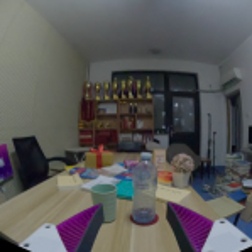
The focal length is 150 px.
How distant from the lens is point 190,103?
3670 millimetres

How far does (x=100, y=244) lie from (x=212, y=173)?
150.89 inches

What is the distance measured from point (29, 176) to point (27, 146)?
36.4cm

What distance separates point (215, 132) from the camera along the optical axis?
321.1 cm

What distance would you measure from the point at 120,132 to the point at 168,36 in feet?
8.240

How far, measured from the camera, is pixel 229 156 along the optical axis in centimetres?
202.8

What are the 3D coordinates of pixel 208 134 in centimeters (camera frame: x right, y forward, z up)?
(223.0, 355.5, -16.5)

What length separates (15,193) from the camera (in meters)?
1.327

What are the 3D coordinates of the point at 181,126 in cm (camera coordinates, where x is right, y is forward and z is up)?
(144.4, 366.7, 3.0)

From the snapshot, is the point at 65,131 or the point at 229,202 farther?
the point at 65,131

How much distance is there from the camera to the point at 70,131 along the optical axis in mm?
3067

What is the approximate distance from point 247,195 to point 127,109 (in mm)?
3058

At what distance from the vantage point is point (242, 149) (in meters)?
2.324

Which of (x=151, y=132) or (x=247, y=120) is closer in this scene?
(x=247, y=120)

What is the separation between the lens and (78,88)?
133.54 inches

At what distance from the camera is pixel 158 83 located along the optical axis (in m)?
3.751
